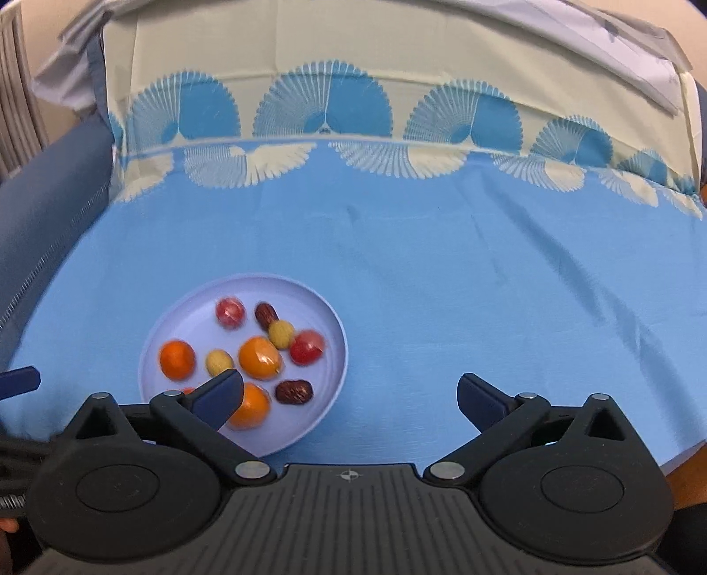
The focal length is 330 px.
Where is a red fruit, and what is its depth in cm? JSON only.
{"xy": [308, 346], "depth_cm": 27.9}
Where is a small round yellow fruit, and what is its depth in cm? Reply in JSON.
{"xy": [219, 360], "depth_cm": 26.9}
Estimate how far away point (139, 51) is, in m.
0.428
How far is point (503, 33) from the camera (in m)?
0.461
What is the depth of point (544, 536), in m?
0.035
